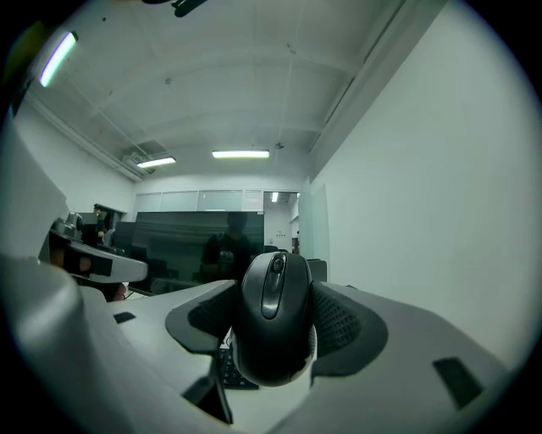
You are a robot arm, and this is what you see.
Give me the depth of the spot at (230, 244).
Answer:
approx. 19.0 inches
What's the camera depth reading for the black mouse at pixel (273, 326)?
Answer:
approx. 3.1 inches
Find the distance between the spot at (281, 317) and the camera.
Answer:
approx. 3.2 inches
